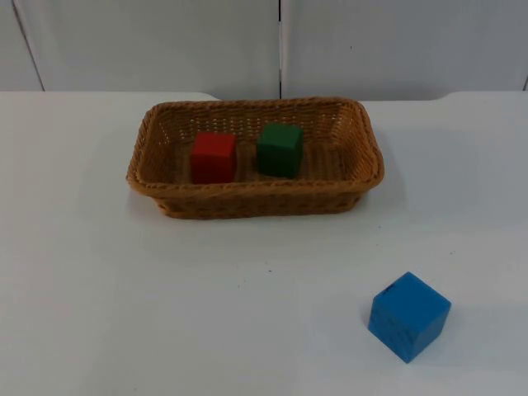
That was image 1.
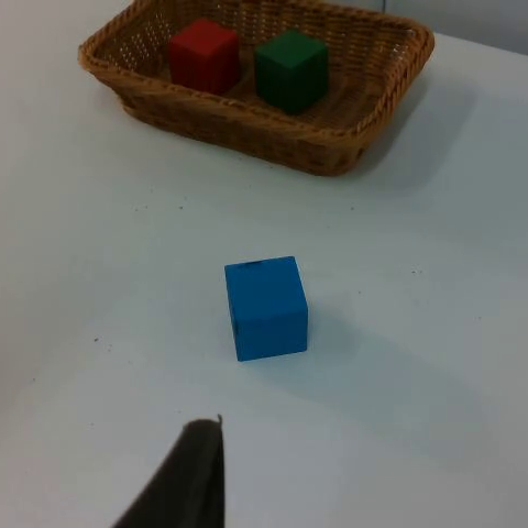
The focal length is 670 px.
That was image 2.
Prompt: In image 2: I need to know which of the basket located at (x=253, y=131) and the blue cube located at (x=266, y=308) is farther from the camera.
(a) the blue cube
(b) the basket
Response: (b) the basket

